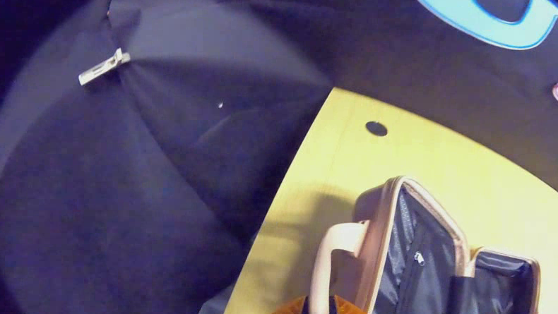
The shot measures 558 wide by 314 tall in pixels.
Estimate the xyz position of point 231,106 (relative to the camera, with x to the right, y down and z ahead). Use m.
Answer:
(-0.126, -0.151, 0.567)

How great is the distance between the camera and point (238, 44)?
0.486 m

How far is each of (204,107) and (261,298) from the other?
470 millimetres

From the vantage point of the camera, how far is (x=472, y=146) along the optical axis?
0.506 metres

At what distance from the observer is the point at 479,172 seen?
0.433m

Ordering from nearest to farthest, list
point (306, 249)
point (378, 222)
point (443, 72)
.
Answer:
point (378, 222) → point (306, 249) → point (443, 72)

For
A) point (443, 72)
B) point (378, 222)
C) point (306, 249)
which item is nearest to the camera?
point (378, 222)

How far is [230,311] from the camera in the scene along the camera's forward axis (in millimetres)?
238

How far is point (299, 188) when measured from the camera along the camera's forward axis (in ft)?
1.291

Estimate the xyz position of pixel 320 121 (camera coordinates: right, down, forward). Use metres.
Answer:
(0.096, -0.099, 0.534)

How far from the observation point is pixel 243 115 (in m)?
0.591

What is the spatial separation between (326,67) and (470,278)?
666mm

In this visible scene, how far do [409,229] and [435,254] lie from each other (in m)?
0.068

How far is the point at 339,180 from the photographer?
16.07 inches

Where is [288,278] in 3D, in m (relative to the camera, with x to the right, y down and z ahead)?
(0.007, 0.193, 0.276)

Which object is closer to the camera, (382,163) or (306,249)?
(306,249)

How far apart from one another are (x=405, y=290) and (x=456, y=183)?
0.353 metres

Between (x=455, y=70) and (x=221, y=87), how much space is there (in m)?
0.579

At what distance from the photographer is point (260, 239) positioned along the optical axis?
0.321 m

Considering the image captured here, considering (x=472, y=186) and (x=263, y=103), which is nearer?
(x=472, y=186)

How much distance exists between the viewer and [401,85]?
0.536 meters

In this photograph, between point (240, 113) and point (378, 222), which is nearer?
point (378, 222)

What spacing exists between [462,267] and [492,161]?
0.482 meters
